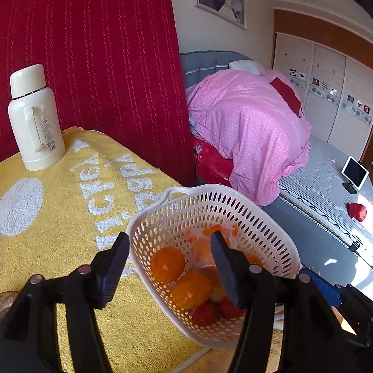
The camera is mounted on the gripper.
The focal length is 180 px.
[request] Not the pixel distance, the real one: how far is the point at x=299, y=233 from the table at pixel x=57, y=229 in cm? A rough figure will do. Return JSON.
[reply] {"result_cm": 115}
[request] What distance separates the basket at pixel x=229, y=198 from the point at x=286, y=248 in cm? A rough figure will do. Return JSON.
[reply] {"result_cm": 10}
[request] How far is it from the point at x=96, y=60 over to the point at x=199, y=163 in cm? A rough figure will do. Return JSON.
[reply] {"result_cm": 93}
